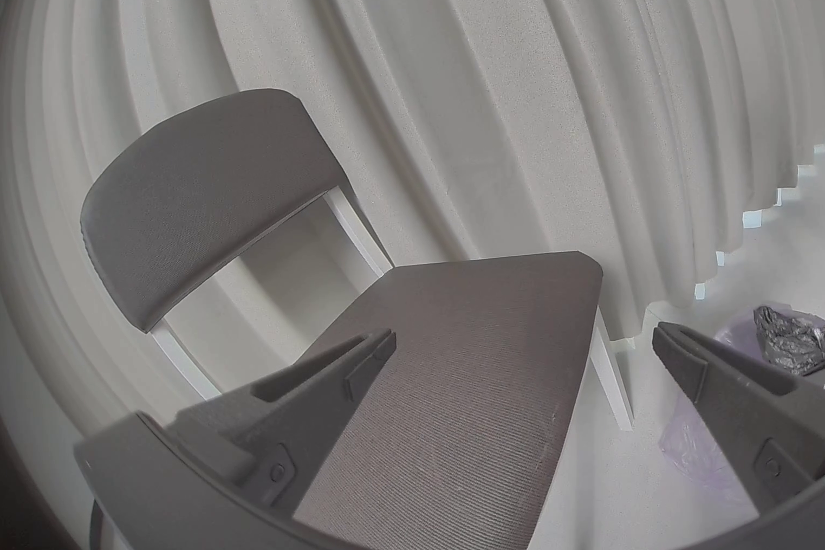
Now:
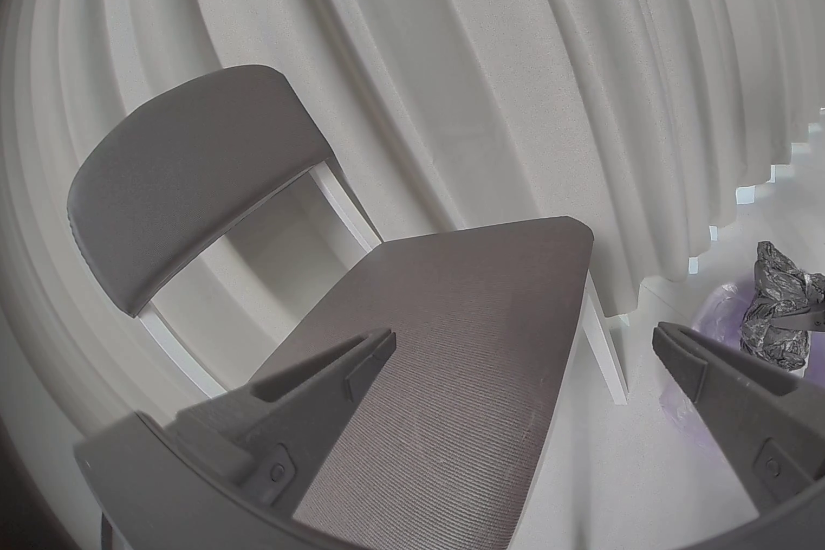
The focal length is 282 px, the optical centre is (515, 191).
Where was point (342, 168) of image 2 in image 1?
[356, 194]
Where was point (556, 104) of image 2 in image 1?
[567, 136]
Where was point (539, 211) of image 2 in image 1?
[549, 244]
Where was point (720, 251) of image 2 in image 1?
[727, 278]
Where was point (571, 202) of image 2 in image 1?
[579, 234]
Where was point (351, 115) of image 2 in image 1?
[365, 144]
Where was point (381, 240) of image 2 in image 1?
[392, 265]
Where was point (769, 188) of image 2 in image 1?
[776, 211]
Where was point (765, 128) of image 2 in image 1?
[771, 152]
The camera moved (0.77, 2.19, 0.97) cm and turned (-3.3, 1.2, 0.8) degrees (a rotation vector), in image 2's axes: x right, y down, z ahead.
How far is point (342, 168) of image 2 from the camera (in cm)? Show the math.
In image 1: (356, 194)
Lens distortion: too large to triangulate
Depth ≈ 40.5 cm
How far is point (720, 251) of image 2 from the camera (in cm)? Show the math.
In image 1: (727, 278)
Lens distortion: too large to triangulate
Depth ≈ 67.2 cm
